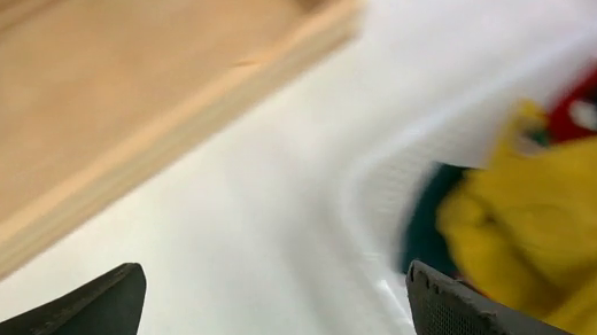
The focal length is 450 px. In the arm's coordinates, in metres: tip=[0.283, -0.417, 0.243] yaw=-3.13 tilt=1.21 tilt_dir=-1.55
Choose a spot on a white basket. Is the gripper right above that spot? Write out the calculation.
White basket: pixel (382, 181)
Spot straight below the gripper: (282, 331)
Error right in the image ≈ 0.072 m
Error up in the image ≈ 0.097 m
Image right, in the arm's axes = (cos(yaw), sin(yaw)) = (cos(-3.13), sin(-3.13)) = (-1.000, -0.012)
Image up, in the arm's axes = (-sin(yaw), cos(yaw)) = (0.012, -1.000)
Move = error right · image right + error up · image up = 0.072 · (-1.000, -0.012) + 0.097 · (0.012, -1.000) = (-0.071, -0.098) m
New position = tip + move = (0.283, -0.417) + (-0.071, -0.098) = (0.212, -0.515) m
Length of the move = √((-0.071)² + (-0.098)²) = 0.121 m
Lined up (within 0.02 m)? 0.121 ≥ 0.02, so no
